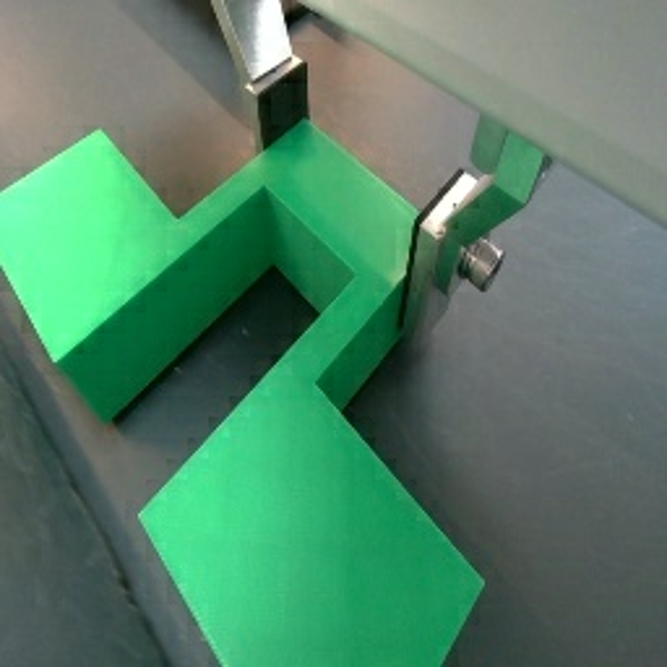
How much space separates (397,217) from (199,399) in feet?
0.273

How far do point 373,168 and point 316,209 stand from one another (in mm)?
53

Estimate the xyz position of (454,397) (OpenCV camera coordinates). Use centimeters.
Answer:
(4.4, 1.7, 14.0)

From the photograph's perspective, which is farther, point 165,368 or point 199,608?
point 165,368

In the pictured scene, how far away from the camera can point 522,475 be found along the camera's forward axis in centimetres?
12.9

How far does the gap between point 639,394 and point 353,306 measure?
0.344ft

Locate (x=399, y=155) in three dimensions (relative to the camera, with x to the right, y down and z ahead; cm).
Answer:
(3.4, -6.2, 18.9)

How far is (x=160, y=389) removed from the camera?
0.140m

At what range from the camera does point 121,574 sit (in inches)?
4.57

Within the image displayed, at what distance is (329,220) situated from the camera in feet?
0.467

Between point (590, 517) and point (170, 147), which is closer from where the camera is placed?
point (590, 517)

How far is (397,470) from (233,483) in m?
0.054

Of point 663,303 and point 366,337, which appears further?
point 663,303

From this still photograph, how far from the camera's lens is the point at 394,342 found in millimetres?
146

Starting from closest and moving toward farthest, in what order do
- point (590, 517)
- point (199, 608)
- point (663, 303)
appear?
point (199, 608) < point (590, 517) < point (663, 303)

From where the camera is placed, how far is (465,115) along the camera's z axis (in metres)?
0.201

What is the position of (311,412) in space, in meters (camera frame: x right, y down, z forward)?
(-0.004, 0.016, 0.112)

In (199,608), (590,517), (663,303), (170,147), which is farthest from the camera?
(170,147)

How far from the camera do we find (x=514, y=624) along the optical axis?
112mm

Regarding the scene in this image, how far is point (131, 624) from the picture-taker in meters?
0.102

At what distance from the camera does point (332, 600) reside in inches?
3.58

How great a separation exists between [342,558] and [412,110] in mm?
168

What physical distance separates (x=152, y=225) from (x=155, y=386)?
0.139 ft
